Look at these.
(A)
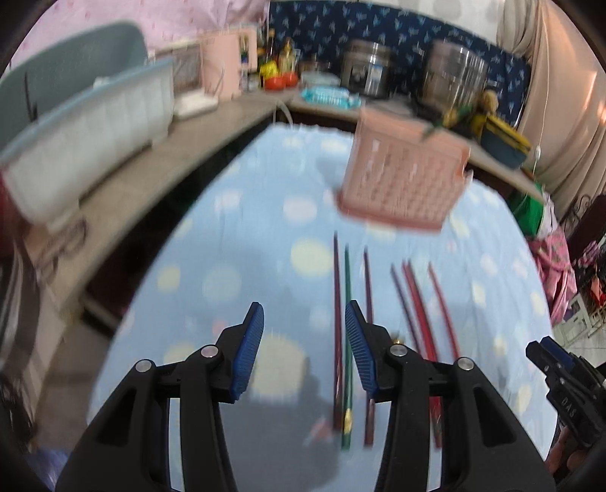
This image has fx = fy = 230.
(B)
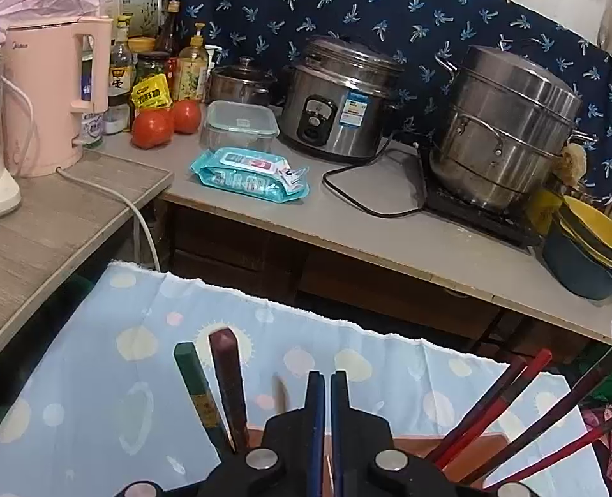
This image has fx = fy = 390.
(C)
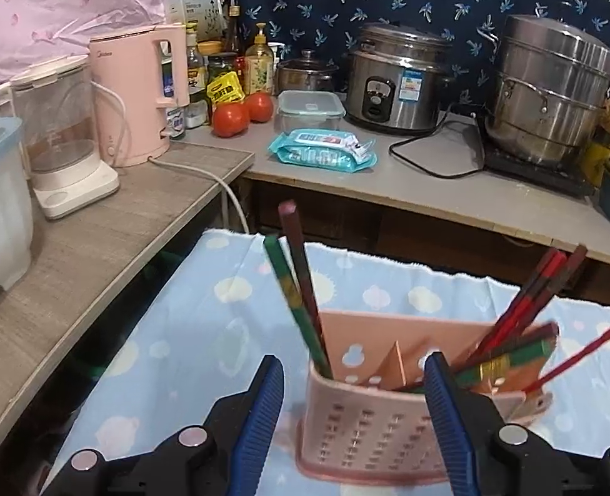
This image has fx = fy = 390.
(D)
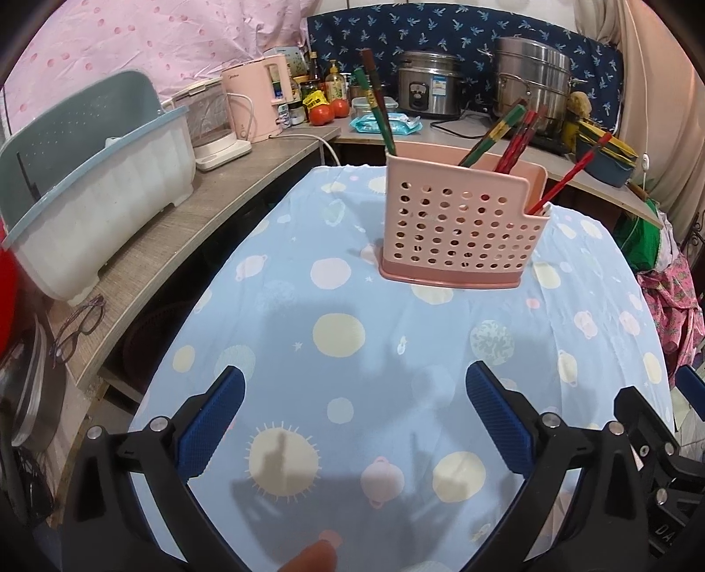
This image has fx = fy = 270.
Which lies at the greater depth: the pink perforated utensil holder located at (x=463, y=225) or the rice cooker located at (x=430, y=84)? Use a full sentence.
Between the pink perforated utensil holder located at (x=463, y=225) and the rice cooker located at (x=430, y=84), the greater distance from the camera belongs to the rice cooker.
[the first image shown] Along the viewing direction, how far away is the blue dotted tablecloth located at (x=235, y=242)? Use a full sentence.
The camera is separated from the blue dotted tablecloth located at (x=235, y=242) by 28.8 cm.
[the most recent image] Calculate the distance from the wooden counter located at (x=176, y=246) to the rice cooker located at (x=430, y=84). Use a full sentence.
The segment joining the wooden counter located at (x=176, y=246) and the rice cooker located at (x=430, y=84) has a length of 88.4 cm.
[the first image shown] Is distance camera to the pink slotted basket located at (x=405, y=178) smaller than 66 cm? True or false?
True.
